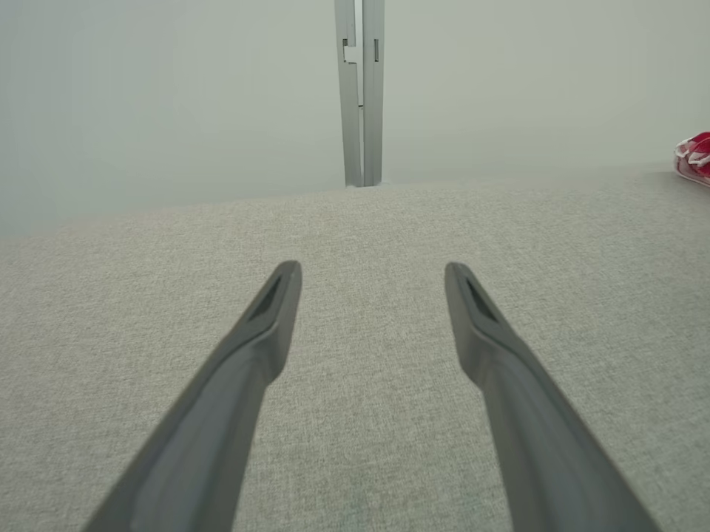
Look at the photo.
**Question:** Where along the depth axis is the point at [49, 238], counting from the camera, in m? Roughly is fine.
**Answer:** 0.35 m.

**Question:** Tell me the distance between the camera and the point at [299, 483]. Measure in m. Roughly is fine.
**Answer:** 0.16 m.

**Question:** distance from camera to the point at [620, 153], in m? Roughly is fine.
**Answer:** 0.80 m.

